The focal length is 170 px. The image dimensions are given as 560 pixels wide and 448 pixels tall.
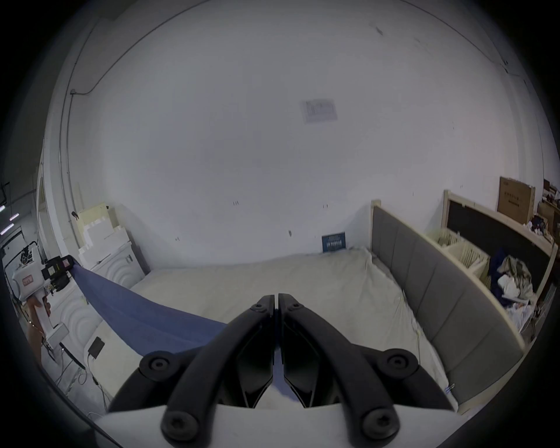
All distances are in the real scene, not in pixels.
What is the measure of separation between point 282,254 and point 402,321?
3.023ft

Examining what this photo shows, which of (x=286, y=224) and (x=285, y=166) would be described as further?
(x=286, y=224)

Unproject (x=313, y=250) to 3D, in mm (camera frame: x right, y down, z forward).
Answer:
(249, 200, 1219)

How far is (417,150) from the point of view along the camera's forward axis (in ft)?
2.915

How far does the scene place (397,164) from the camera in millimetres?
949

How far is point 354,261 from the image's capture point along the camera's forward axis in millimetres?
962

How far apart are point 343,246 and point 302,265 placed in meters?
0.361

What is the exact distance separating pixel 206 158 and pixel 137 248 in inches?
52.07

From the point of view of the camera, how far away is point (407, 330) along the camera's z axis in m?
0.430

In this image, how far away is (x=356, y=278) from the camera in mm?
813

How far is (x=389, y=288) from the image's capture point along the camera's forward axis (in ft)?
2.127

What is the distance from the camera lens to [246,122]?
93.3cm

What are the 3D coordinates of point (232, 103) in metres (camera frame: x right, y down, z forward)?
(-0.320, -0.799, 0.884)

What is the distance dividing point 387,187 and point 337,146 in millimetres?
469

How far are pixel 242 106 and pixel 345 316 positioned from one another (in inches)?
51.67

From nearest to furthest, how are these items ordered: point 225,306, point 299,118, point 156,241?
1. point 225,306
2. point 299,118
3. point 156,241

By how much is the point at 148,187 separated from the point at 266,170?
3.481ft

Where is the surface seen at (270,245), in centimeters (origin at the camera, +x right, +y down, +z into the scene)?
(-7.2, 15.7, 122.5)

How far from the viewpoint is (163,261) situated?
1.378m

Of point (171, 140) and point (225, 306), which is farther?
point (171, 140)

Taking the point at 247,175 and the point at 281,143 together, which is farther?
the point at 247,175

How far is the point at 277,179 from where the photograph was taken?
1.058m

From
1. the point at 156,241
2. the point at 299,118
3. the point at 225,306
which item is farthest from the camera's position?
the point at 156,241
